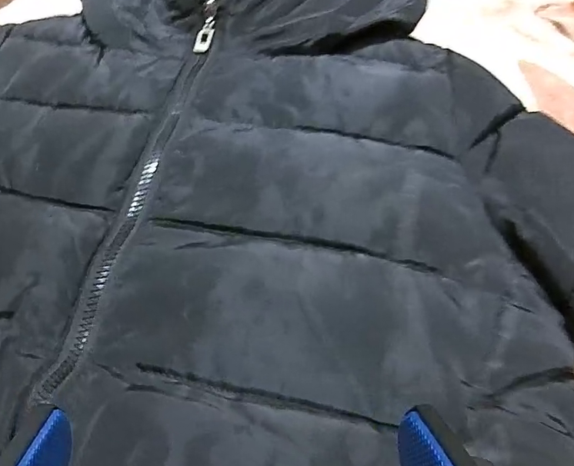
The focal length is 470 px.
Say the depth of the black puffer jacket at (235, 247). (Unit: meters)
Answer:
Seen from the camera, the black puffer jacket at (235, 247) lies at a depth of 0.220 meters.
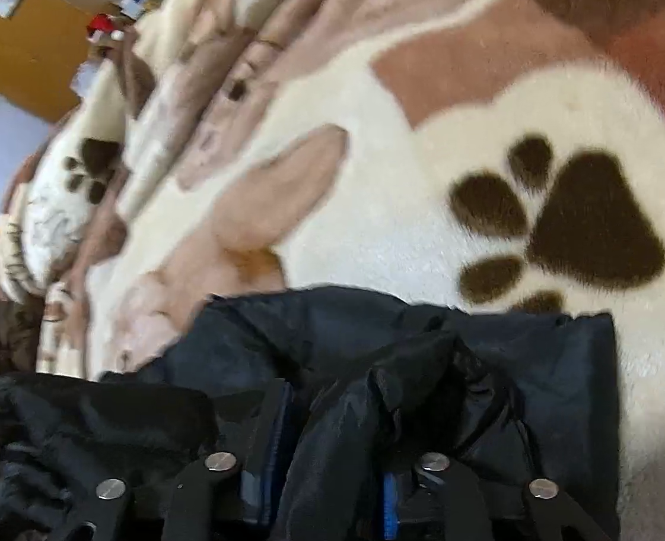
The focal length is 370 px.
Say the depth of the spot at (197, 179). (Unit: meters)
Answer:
Seen from the camera, the spot at (197, 179) lies at a depth of 0.423 meters.
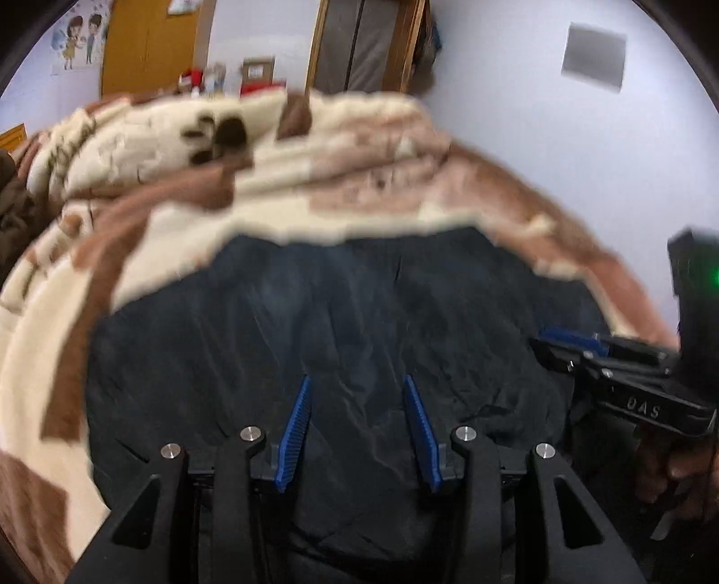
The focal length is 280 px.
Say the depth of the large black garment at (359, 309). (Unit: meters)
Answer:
Seen from the camera, the large black garment at (359, 309) lies at a depth of 0.166 meters.
